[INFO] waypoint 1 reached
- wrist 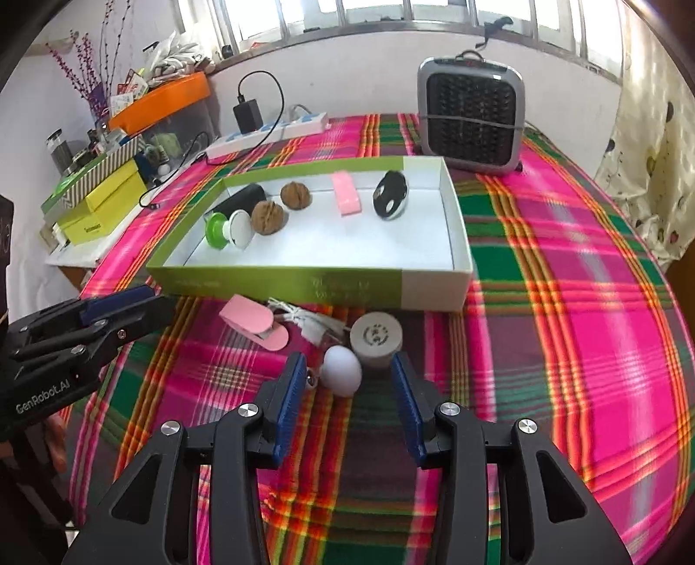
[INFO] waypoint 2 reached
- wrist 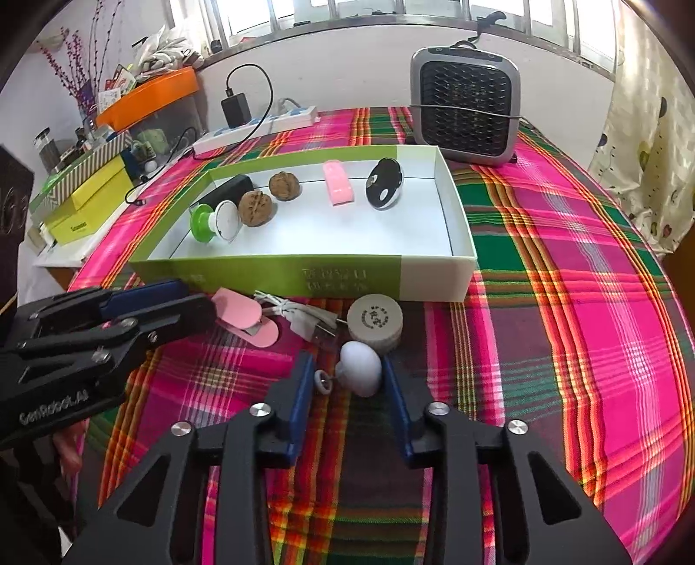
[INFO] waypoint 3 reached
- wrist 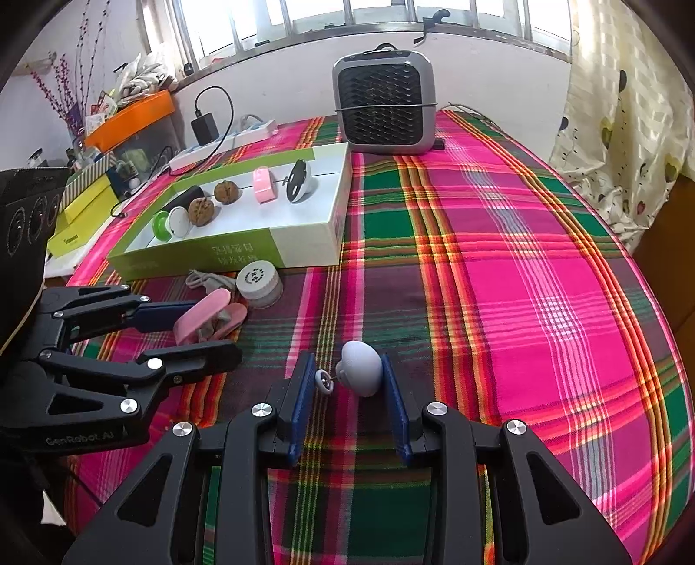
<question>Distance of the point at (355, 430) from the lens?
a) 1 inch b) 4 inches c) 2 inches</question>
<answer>b</answer>
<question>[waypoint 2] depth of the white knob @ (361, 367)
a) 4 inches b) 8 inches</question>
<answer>a</answer>
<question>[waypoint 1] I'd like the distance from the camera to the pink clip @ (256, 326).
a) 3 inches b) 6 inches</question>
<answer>b</answer>
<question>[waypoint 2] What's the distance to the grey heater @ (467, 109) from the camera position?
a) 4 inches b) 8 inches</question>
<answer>b</answer>
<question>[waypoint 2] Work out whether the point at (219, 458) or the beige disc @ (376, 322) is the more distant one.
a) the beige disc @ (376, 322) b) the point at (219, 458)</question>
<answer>a</answer>
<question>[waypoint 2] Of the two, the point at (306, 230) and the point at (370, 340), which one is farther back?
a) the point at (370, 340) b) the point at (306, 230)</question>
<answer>b</answer>
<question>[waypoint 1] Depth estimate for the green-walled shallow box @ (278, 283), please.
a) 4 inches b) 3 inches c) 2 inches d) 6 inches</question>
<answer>d</answer>
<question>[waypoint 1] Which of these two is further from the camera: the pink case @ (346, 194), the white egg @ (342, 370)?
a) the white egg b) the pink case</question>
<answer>b</answer>
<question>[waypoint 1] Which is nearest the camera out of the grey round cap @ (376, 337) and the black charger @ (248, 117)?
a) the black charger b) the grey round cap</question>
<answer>b</answer>
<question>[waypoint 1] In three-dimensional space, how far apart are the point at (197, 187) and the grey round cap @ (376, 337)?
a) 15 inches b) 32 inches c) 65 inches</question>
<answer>a</answer>
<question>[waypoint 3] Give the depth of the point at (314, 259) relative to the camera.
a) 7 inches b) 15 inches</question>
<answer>a</answer>
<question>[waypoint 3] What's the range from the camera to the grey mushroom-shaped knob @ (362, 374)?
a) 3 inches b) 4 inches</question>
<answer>b</answer>
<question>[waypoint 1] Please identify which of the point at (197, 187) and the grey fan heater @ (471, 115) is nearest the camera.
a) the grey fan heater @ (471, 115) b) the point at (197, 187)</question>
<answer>a</answer>
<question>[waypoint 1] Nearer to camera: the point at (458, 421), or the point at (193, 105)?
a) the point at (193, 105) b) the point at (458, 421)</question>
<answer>b</answer>
